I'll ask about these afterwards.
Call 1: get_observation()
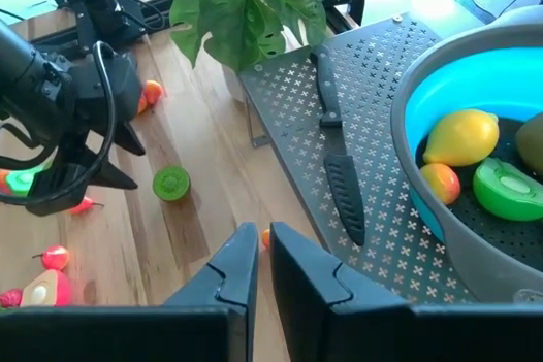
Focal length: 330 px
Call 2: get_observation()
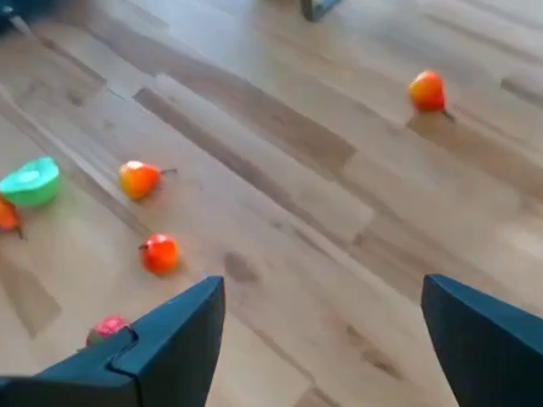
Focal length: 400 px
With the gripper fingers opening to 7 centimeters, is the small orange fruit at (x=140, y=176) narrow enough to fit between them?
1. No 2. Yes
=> 2.
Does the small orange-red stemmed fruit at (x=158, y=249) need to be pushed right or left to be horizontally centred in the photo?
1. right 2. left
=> 1.
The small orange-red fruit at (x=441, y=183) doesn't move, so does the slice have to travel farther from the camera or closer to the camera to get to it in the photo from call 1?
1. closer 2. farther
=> 1.
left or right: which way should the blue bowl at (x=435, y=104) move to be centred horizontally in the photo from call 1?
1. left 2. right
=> 1.
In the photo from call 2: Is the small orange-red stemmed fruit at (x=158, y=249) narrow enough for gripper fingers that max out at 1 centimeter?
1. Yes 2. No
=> 2.
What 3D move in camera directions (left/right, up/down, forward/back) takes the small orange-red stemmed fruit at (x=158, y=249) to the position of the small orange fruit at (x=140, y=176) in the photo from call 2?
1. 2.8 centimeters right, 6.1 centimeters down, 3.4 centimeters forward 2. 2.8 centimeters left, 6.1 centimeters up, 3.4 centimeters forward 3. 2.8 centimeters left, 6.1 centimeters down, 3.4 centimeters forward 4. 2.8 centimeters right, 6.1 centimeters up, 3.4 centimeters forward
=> 2.
